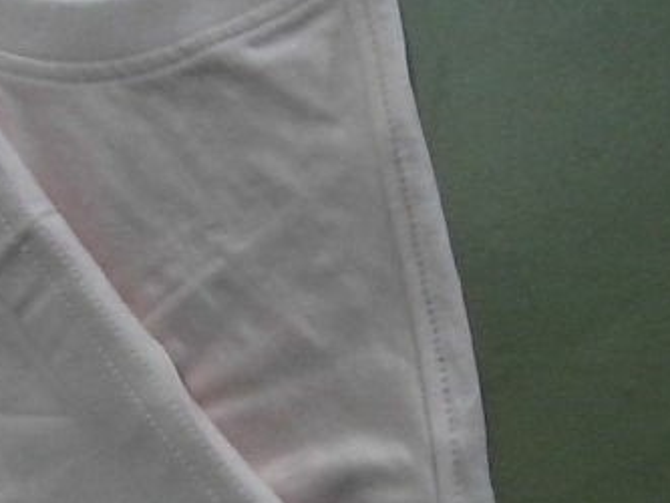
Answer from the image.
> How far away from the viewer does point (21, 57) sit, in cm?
about 23.2 centimeters
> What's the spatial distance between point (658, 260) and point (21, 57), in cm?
about 15.8 centimeters
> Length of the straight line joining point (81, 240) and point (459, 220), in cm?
about 9.1 centimeters
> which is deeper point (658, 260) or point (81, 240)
point (81, 240)
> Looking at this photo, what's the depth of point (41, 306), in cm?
about 22.4 centimeters
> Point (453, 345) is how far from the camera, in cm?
about 20.2 centimeters
